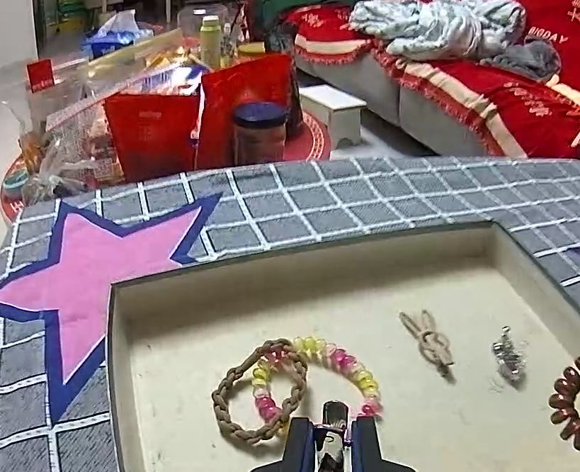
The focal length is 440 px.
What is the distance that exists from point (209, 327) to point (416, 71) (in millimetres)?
1433

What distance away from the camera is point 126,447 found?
17.7 centimetres

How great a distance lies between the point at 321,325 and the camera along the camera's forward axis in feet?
0.884

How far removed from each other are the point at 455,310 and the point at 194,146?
0.520 m

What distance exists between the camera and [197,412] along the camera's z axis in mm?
217

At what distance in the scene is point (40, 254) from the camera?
32.5 centimetres

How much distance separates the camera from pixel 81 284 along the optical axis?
11.90 inches

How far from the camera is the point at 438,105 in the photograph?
4.454 feet

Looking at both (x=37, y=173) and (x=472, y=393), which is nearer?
(x=472, y=393)

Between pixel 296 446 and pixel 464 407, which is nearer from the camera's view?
pixel 296 446

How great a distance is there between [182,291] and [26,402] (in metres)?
0.122

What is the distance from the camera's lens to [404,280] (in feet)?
1.011

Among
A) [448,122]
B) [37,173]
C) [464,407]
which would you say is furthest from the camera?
[448,122]

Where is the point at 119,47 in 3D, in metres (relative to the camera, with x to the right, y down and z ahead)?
(-0.407, -0.460, 0.921)

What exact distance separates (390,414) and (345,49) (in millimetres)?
1836

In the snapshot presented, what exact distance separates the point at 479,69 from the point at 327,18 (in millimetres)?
1057

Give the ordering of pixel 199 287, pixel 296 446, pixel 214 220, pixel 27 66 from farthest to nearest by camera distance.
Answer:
pixel 27 66
pixel 214 220
pixel 199 287
pixel 296 446

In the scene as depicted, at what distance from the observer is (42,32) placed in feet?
12.687

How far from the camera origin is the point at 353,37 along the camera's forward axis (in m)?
1.782

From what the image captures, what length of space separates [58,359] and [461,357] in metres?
0.257

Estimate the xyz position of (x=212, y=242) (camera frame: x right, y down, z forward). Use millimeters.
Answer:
(-61, 4, 346)

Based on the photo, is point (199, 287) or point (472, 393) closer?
point (472, 393)

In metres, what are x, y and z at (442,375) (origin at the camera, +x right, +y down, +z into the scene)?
(0.091, 0.081, 0.238)
